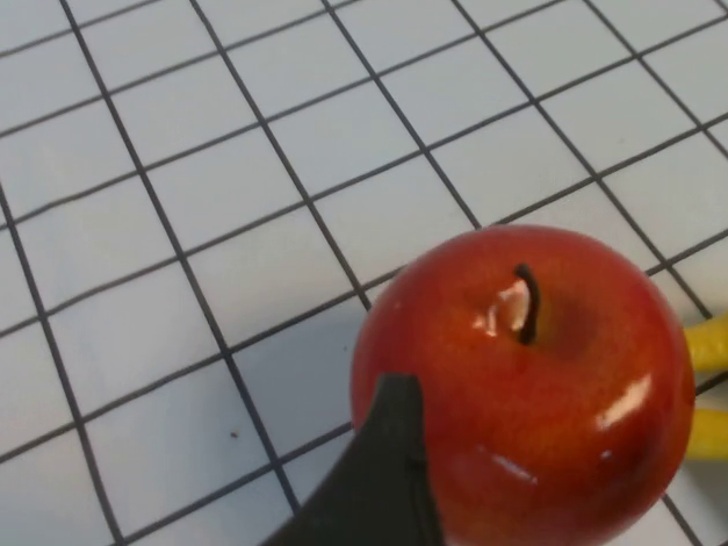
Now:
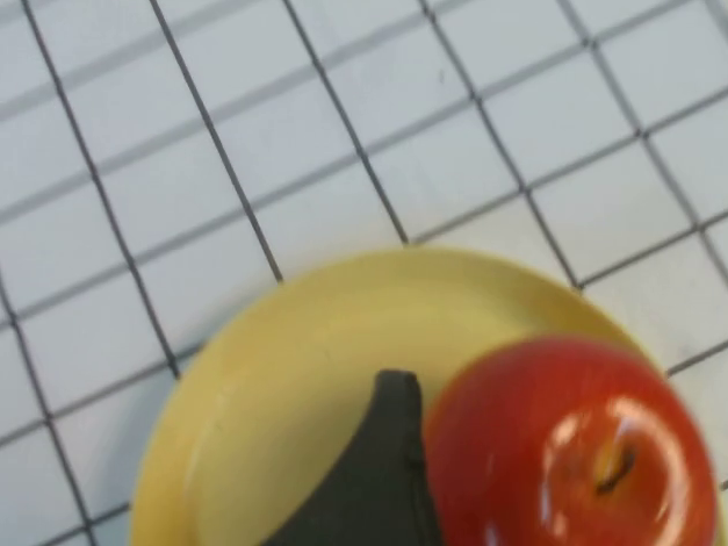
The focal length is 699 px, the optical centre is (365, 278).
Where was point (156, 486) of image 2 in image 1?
out of view
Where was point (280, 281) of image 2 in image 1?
out of view
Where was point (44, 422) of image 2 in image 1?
out of view
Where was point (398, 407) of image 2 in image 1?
on the gripper
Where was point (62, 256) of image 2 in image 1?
out of view
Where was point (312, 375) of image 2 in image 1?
out of view
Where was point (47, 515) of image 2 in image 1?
out of view
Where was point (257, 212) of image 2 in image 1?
out of view
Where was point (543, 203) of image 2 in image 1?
out of view
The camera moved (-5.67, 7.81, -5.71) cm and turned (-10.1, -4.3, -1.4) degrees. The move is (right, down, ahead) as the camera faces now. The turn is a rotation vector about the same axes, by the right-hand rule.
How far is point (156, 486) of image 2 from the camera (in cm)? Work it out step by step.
In image 1: out of view, so can't triangulate
Depth ≈ 23.6 cm
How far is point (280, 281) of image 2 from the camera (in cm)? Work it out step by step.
In image 1: out of view, so can't triangulate
Depth ≈ 26.3 cm
